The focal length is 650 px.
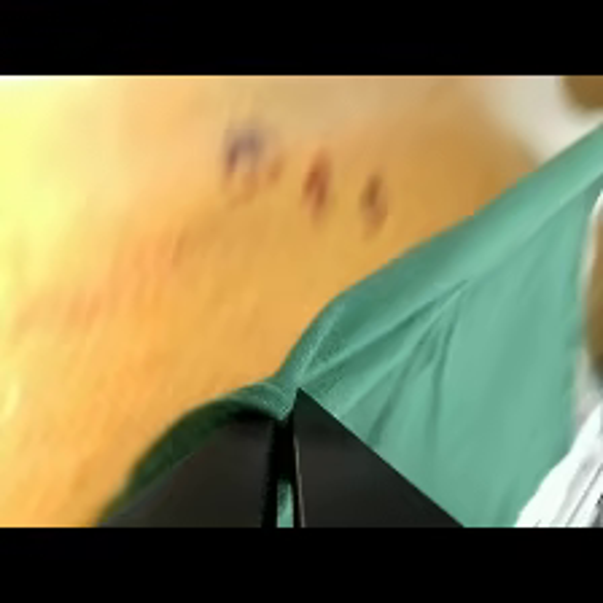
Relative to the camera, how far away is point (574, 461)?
786 mm

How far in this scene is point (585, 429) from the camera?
787mm
